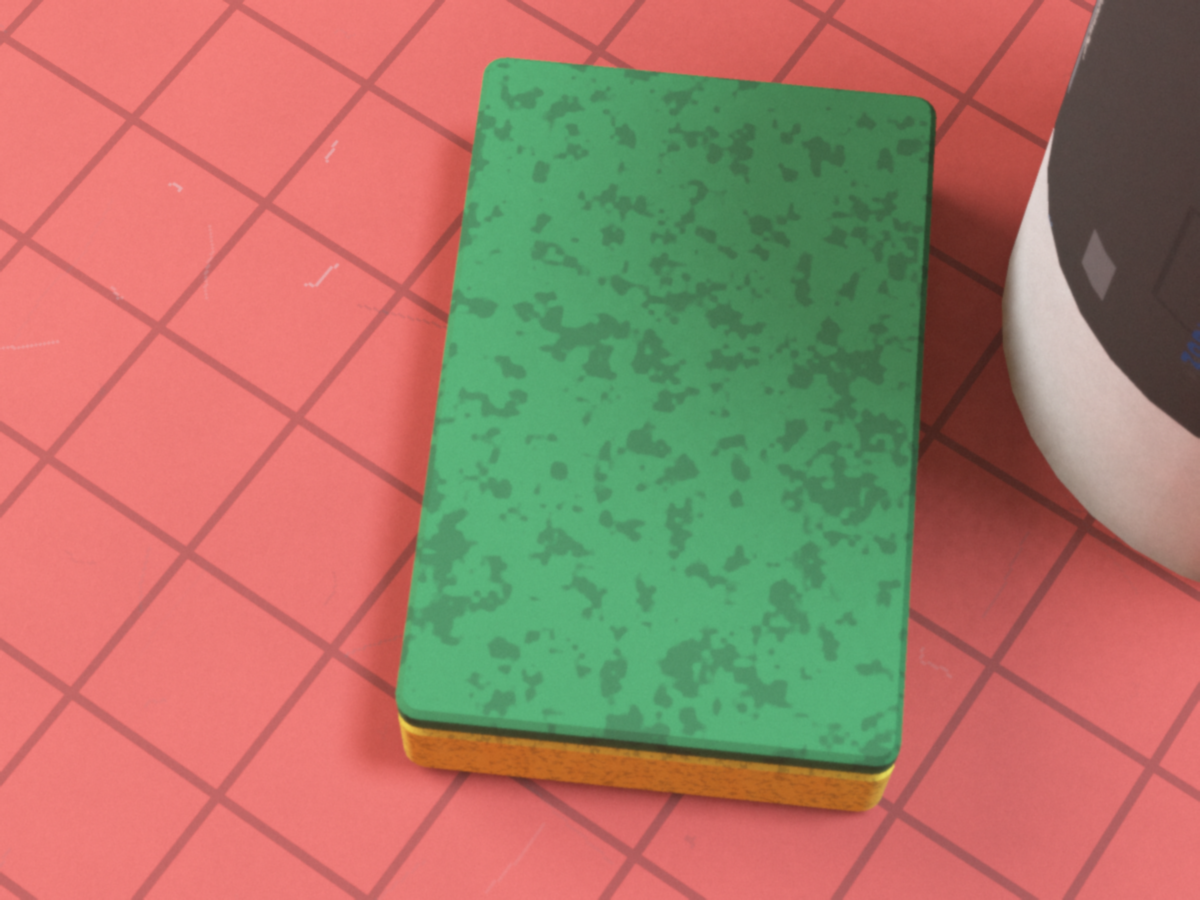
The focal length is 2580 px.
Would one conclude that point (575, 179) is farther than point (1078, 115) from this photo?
Yes

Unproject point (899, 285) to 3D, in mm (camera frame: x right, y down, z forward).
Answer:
(43, -24, 369)

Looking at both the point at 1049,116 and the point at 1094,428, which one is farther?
the point at 1049,116

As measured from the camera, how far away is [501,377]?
0.362 metres

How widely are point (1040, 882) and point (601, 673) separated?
0.228 ft

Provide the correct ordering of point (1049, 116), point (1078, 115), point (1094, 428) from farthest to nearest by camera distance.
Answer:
point (1049, 116) → point (1094, 428) → point (1078, 115)

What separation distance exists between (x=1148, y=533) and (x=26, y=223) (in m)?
0.176

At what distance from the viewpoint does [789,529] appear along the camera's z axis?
35.3 centimetres

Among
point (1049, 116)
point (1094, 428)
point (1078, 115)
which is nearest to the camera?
point (1078, 115)

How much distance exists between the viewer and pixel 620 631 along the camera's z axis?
1.138 ft

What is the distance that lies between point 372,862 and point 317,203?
0.346 ft

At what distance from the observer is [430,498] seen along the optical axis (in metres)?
0.354

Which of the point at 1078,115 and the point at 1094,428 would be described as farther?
the point at 1094,428

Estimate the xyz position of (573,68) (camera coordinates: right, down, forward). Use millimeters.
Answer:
(-4, -57, 383)

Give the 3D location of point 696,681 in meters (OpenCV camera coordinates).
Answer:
(0.013, 0.031, 0.344)

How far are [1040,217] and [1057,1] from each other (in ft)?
0.227

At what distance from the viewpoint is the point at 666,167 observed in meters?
0.376

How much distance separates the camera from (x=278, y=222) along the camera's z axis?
399 mm

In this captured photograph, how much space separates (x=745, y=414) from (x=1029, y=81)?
8.9cm

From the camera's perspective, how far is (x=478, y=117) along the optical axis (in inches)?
14.97

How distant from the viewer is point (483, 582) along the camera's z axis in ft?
1.146

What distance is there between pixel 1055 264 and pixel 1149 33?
60mm

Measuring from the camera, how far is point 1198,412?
33.8 centimetres
